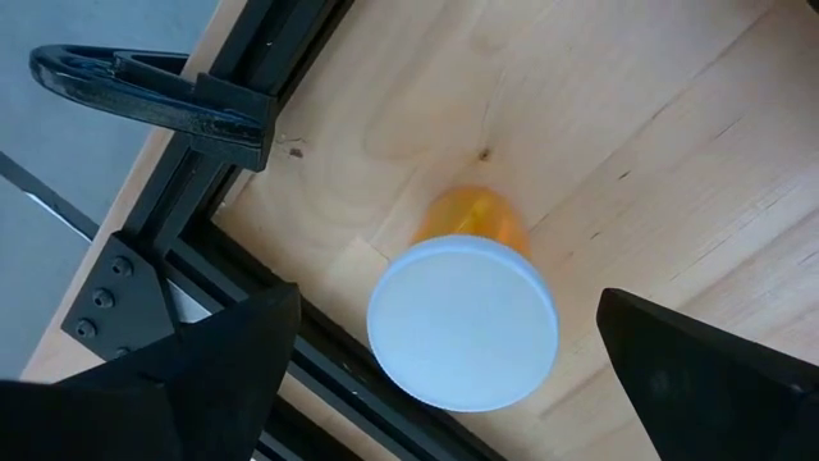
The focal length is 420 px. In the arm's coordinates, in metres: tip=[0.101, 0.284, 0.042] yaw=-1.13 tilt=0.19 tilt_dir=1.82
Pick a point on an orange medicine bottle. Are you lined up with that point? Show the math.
Orange medicine bottle: at (475, 220)
Where the gripper would land: (451, 306)
Gap right in the picture ~ 0.003 m
Gap up in the picture ~ 0.014 m
Picture right, in the arm's axes = (cos(yaw), sin(yaw)) = (cos(-1.13), sin(-1.13)) = (0.427, -0.904)
Picture up, in the arm's axes = (-sin(yaw), cos(yaw)) = (0.904, 0.427)
Move = gap right * picture right + gap up * picture up = 0.003 * (0.427, -0.904) + 0.014 * (0.904, 0.427) = (0.014, 0.003) m
Goal = tip + move = (0.101, 0.284) + (0.014, 0.003) = (0.115, 0.287) m
Length of the move = sqrt(0.014**2 + 0.003**2) = 0.014 m
Lined up (within 0.02 m)? 0.014 < 0.02, so yes
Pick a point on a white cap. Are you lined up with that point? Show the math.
White cap: at (463, 343)
Where the gripper would land: (451, 306)
Gap right in the picture ~ 0.004 m
Gap up in the picture ~ -0.002 m
Picture right, in the arm's axes = (cos(yaw), sin(yaw)) = (cos(-1.13), sin(-1.13)) = (0.427, -0.904)
Picture up, in the arm's axes = (-sin(yaw), cos(yaw)) = (0.904, 0.427)
Move = gap right * picture right + gap up * picture up = 0.004 * (0.427, -0.904) + (-0.002) * (0.904, 0.427) = (0.000, -0.004) m
Goal = tip + move = (0.101, 0.284) + (0.000, -0.004) = (0.101, 0.280) m
Length of the move = sqrt(0.000**2 + (-0.004)**2) = 0.004 m
Lined up (within 0.02 m)? 0.004 < 0.02, so yes
